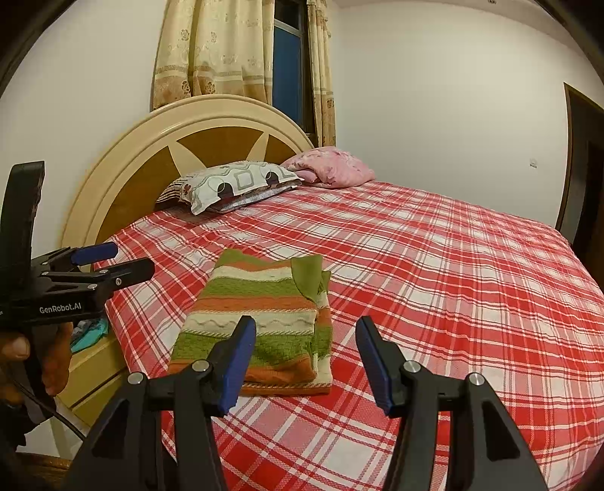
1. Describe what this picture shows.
A bedroom is seen from behind black gripper jaws, with a folded striped knit garment on a red and white plaid bed, pillows by a rounded headboard, and patterned curtains at the window.
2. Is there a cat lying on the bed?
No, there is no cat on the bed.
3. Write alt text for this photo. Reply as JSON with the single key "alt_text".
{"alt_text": "A striped knit garment folded on a bed with a checked cover, seen between the jaws of a gripper"}
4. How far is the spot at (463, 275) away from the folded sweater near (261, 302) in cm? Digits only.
48.3
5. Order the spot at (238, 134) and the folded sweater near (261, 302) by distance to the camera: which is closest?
folded sweater near (261, 302)
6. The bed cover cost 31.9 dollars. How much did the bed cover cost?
31.9 dollars
